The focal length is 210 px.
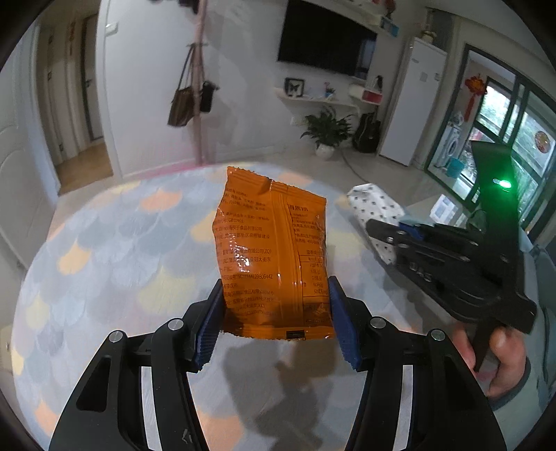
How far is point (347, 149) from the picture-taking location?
7.699 ft

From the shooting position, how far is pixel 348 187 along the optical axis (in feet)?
5.75

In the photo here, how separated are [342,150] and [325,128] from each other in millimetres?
599

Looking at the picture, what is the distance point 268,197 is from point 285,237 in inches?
1.13

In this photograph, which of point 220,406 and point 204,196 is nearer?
point 220,406

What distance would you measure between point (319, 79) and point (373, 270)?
6.567 ft

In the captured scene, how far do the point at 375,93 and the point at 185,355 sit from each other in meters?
2.55

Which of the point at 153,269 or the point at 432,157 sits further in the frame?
the point at 432,157

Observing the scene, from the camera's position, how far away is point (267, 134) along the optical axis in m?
1.79

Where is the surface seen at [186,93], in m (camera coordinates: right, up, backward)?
(-0.528, 0.784, -0.971)

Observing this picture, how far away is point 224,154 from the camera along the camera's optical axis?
174.0cm

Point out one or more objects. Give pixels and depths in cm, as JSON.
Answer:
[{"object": "table", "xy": [104, 250], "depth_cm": 18.8}, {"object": "orange snack packet", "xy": [273, 256], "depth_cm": 10.9}]

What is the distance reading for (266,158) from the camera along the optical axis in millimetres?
1869

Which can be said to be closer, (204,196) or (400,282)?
(400,282)

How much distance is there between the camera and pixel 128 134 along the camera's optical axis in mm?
1166

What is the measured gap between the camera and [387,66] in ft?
5.62

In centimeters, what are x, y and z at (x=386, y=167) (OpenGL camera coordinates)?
(127.5, 73.6, -222.9)

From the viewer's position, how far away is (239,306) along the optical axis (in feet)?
0.33
